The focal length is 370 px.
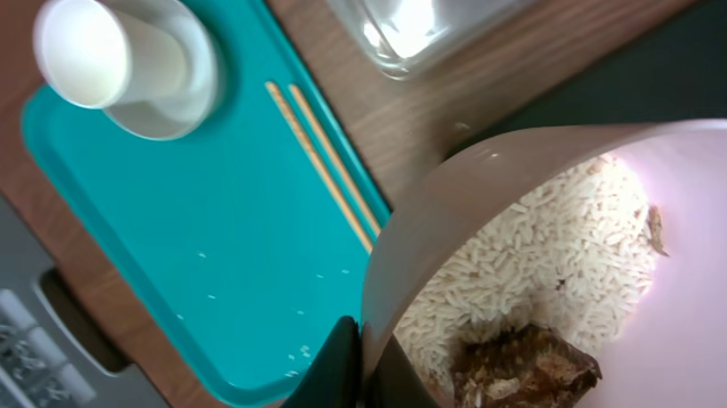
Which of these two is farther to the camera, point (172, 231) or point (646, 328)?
point (172, 231)

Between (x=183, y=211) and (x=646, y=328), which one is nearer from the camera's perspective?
(x=646, y=328)

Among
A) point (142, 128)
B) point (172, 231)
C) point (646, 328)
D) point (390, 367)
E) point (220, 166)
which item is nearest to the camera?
point (390, 367)

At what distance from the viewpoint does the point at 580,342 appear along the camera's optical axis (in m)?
0.135

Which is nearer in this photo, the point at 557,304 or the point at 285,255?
the point at 557,304

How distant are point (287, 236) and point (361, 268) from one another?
83 mm

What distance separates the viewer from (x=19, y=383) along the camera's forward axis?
0.377 m

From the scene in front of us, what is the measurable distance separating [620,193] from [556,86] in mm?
225

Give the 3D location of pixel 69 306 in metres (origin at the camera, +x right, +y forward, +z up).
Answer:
(-0.363, 0.449, -0.126)

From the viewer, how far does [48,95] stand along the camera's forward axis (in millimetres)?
374

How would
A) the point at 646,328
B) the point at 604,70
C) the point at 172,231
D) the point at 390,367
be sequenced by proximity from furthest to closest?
1. the point at 172,231
2. the point at 604,70
3. the point at 646,328
4. the point at 390,367

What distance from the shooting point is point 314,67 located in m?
0.331

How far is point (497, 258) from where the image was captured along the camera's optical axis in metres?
0.124

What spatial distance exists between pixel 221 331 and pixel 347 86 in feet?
1.030

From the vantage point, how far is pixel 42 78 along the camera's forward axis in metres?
0.380

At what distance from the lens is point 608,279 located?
12.7cm

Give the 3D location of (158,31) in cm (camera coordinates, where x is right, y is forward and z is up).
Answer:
(-17.1, 30.4, 14.4)

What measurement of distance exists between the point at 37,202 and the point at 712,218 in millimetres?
582

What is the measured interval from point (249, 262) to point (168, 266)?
10.1 centimetres

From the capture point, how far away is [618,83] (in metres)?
0.293

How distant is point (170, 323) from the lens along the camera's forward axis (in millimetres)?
433

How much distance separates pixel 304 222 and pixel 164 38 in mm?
203

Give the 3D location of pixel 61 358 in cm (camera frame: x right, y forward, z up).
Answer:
(-34.2, 41.3, -17.5)
